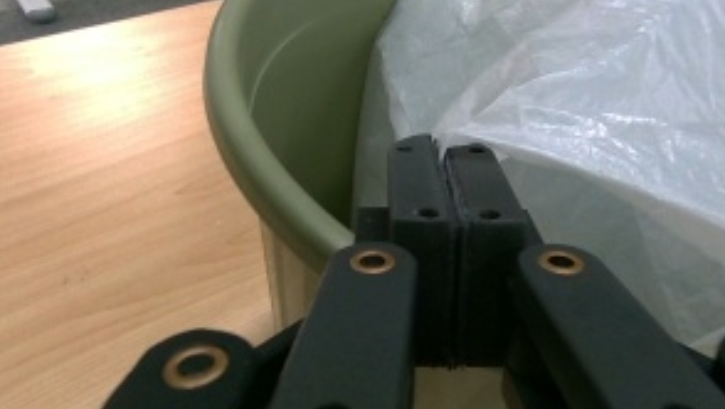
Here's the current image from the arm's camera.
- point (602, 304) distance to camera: 6 cm
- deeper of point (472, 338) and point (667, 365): point (472, 338)
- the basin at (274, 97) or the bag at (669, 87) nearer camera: the bag
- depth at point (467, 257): 8 cm
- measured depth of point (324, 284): 7 cm
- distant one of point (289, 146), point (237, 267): point (237, 267)
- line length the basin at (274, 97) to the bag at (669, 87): 14 cm
